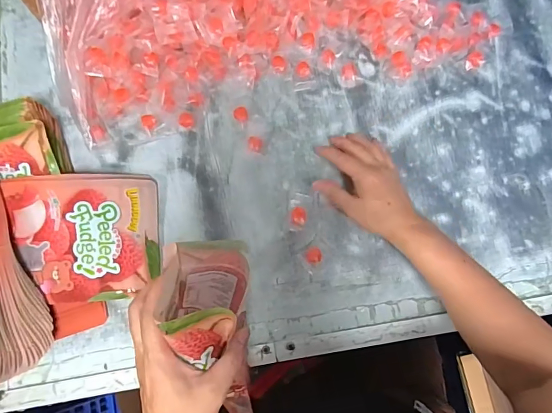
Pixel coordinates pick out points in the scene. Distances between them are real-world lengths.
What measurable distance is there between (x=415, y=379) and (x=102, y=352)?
1.380 ft

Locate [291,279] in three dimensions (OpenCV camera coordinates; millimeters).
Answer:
(21, 97, 526)

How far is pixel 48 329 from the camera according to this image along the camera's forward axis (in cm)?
47.9

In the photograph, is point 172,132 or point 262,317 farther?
point 172,132

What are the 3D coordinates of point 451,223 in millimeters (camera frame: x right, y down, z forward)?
(241, 24, 545)

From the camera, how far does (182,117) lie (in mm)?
582

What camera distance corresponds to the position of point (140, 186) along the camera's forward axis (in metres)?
0.55

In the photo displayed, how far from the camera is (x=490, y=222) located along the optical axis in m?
0.55

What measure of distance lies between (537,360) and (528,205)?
256mm

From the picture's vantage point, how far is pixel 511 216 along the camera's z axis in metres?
0.55

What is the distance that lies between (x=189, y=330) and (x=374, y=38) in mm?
508

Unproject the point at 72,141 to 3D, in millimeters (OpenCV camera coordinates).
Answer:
(-290, -92, 596)

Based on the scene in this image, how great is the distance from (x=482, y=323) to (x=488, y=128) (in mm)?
306

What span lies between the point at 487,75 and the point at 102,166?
0.58 metres

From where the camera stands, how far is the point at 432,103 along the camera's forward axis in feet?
1.98

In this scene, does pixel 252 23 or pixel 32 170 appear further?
pixel 252 23

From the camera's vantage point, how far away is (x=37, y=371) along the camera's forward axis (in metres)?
0.51

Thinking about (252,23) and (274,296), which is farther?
(252,23)

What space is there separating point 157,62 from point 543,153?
1.851ft

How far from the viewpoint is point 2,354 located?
1.426 feet

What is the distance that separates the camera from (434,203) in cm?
55.4
